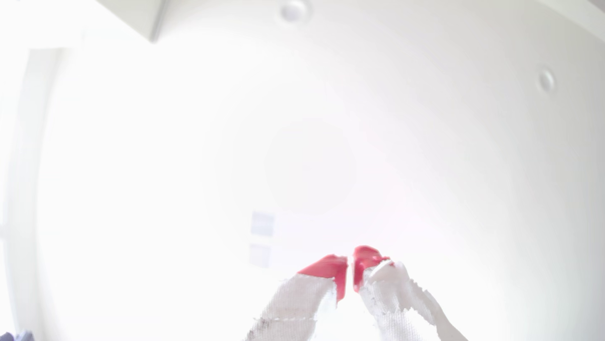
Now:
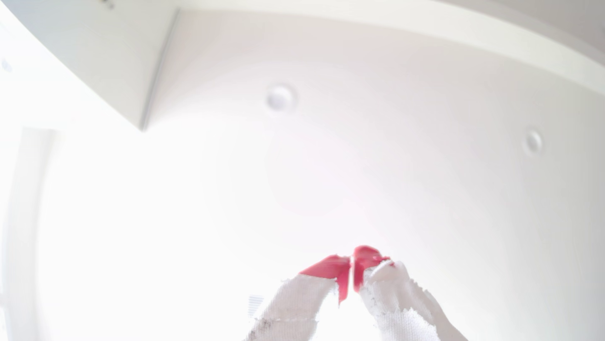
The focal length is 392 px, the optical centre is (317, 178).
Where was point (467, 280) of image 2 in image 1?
[473, 209]
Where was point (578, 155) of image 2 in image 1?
[589, 103]
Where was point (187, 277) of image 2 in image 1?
[190, 188]
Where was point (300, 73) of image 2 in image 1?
out of view
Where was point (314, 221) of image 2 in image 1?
[322, 133]
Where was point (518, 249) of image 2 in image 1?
[525, 185]
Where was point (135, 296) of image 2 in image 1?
[136, 210]
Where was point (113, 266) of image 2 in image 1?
[116, 179]
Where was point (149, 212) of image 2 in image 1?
[155, 123]
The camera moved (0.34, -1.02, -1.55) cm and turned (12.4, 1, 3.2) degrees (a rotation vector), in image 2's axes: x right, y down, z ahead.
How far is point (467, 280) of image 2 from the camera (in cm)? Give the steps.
In image 1: (473, 209)
Lens distortion: too large to triangulate
Depth by eye ≈ 113.3 cm
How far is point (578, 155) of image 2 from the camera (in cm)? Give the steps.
In image 1: (589, 103)
Lens distortion: too large to triangulate
Depth by eye ≈ 121.5 cm
